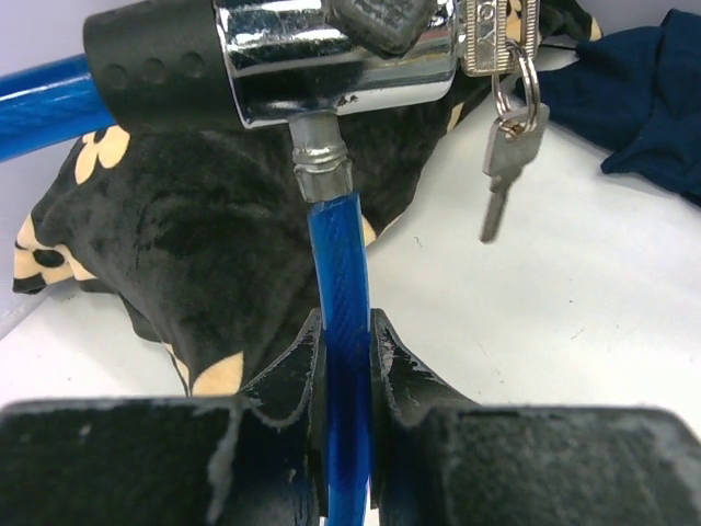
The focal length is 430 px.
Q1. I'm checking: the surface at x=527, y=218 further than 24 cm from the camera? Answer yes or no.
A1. Yes.

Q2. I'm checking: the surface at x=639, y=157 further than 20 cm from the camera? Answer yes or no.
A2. Yes.

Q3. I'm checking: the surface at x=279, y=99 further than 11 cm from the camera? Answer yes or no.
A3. No.

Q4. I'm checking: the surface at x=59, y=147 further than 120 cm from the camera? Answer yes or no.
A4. No.

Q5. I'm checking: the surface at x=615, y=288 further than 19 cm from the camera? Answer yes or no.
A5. Yes.

